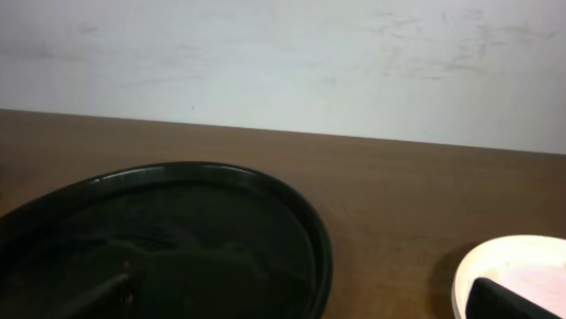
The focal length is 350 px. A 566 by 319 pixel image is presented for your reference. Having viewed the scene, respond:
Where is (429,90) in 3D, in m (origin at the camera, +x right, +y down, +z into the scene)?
(0.243, -0.114, 0.559)

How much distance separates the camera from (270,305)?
293 mm

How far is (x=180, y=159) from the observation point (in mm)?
556

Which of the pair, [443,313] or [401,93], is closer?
[443,313]

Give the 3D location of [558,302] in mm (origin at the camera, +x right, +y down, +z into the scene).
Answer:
(238, 124, 280)

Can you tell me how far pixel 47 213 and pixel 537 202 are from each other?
23.74 inches

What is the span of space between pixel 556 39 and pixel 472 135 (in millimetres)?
178

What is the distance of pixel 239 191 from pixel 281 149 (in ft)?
0.471

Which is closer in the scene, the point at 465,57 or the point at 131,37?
the point at 465,57

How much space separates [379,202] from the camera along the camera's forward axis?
16.96 inches

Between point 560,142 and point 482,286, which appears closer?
point 482,286

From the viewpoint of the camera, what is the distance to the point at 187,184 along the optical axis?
0.476 meters

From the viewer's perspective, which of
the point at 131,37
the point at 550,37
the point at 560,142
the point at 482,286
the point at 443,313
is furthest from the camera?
the point at 131,37

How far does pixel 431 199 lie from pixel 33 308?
43.5 centimetres

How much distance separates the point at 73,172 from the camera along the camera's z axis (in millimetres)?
526

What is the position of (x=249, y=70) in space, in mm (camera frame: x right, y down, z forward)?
(-58, -158, 620)

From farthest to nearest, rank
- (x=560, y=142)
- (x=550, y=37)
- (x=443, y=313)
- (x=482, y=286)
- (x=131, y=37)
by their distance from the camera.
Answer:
1. (x=131, y=37)
2. (x=560, y=142)
3. (x=550, y=37)
4. (x=443, y=313)
5. (x=482, y=286)

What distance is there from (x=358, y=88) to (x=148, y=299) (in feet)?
1.472

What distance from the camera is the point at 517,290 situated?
0.954ft

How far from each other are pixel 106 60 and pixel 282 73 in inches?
13.66

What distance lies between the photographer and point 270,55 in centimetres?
59.9

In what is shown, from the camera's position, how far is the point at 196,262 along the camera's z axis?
1.131ft

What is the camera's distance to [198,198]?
0.446 metres
